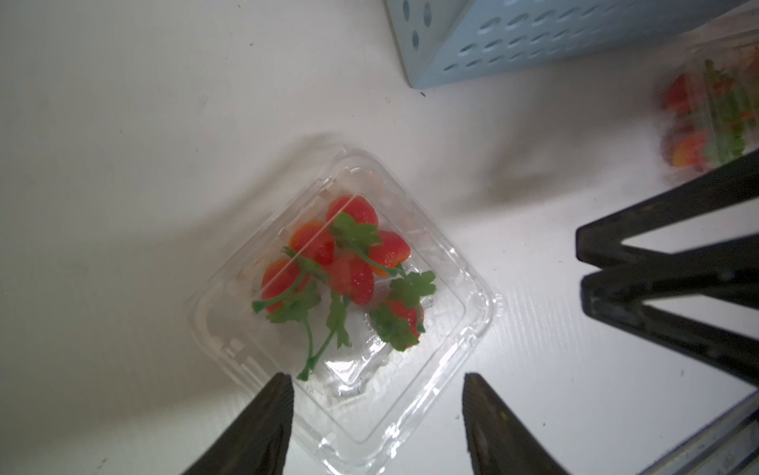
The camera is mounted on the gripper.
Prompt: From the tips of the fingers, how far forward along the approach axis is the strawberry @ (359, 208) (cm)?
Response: 6.6 centimetres

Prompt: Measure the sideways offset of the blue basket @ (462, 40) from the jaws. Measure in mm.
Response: 37 millimetres to the right

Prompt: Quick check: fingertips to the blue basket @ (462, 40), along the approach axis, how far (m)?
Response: 0.080 metres

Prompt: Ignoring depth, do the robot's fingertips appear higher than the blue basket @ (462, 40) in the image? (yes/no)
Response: No

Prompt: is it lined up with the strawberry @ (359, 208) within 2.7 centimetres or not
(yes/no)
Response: No

